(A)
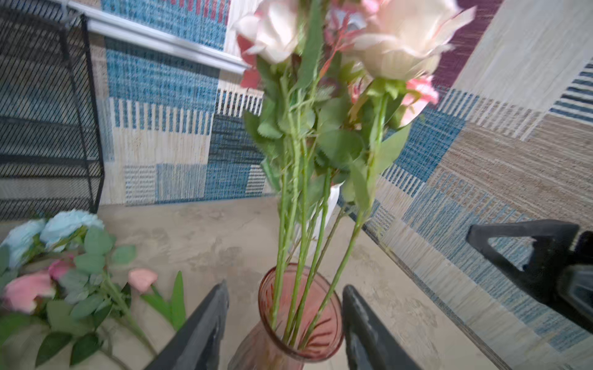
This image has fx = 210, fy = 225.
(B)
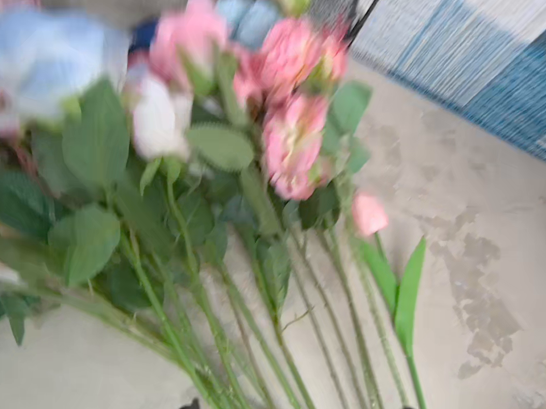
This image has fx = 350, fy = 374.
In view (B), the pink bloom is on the right.
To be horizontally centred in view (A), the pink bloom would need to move right.
